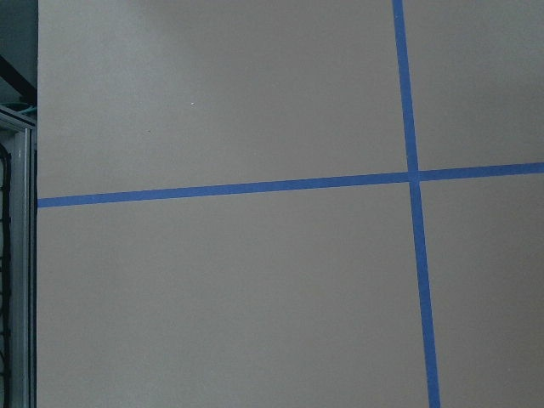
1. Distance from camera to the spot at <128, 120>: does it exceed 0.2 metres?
Yes.
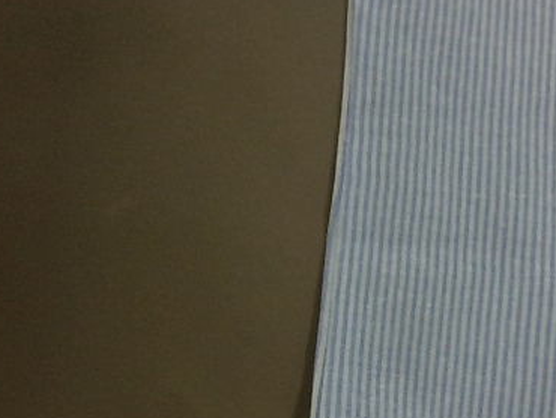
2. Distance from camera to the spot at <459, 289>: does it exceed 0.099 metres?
Yes.
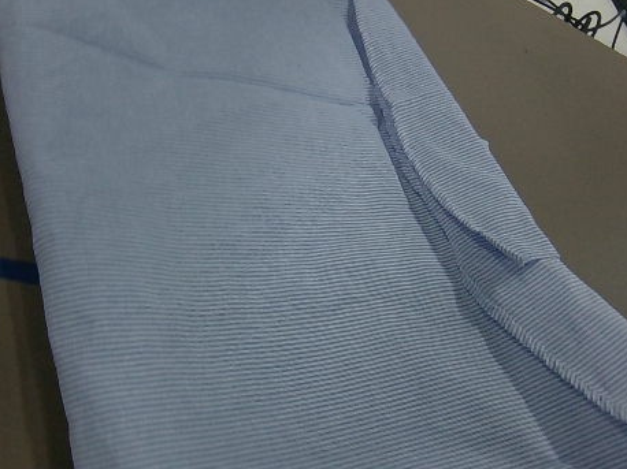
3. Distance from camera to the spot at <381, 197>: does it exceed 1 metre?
No.
